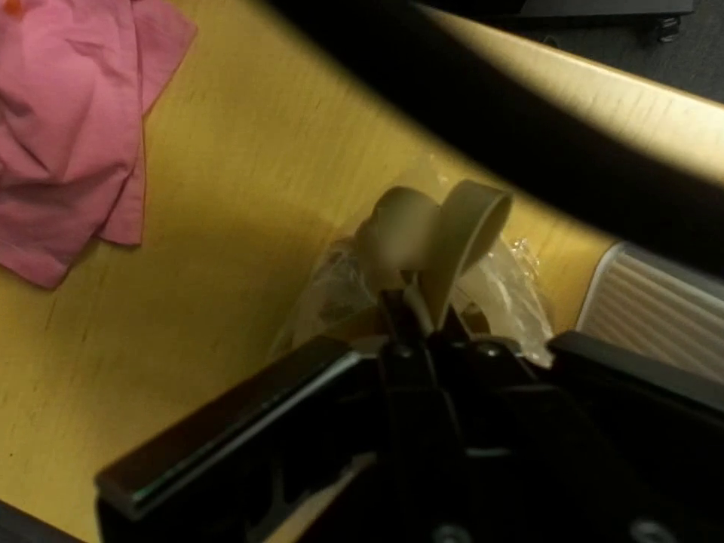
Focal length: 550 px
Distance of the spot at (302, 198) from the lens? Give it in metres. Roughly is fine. 0.37
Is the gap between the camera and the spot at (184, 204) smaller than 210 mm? Nope
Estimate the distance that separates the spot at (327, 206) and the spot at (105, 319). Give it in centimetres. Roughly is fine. 19
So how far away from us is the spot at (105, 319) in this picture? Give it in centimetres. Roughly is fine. 40
